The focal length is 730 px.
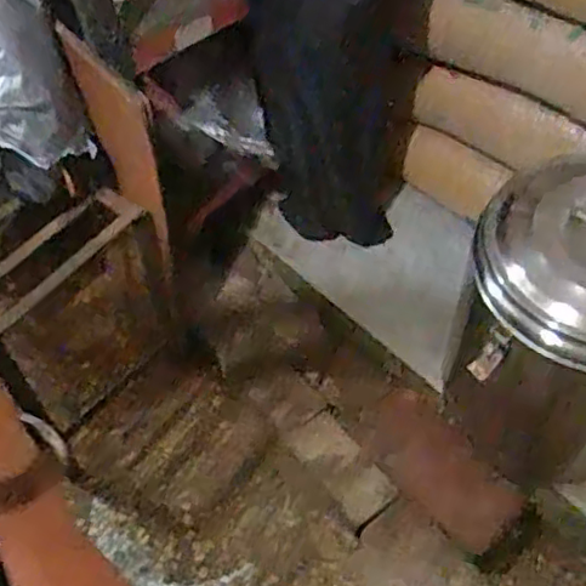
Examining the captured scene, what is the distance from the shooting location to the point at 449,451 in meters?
1.237

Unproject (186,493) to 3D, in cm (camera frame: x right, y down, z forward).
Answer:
(-18.3, 34.4, 125.8)

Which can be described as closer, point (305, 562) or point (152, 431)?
point (305, 562)

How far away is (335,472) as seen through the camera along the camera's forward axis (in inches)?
49.34

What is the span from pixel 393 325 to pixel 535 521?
555 millimetres

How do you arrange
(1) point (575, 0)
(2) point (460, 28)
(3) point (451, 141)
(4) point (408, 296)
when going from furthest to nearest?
(4) point (408, 296)
(3) point (451, 141)
(2) point (460, 28)
(1) point (575, 0)

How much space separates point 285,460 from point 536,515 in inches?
16.72

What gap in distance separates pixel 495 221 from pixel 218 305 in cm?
59.8

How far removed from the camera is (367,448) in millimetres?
1265

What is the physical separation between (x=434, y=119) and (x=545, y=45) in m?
0.275

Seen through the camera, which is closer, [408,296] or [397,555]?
[397,555]

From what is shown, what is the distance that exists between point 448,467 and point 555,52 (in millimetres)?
697

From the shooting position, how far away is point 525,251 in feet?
3.165

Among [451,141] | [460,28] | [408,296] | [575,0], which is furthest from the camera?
[408,296]

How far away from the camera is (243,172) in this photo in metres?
1.334

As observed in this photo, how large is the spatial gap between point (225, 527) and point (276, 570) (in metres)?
0.114

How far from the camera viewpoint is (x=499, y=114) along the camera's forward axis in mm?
1301

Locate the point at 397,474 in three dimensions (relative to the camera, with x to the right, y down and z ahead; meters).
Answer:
(0.179, 0.311, 1.244)

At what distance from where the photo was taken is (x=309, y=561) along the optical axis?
118.1 cm

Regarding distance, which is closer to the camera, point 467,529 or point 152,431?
point 467,529

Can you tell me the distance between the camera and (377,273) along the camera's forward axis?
1584mm

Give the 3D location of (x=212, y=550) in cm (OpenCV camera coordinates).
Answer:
(-13.1, 42.1, 119.6)

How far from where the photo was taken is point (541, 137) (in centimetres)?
127.5
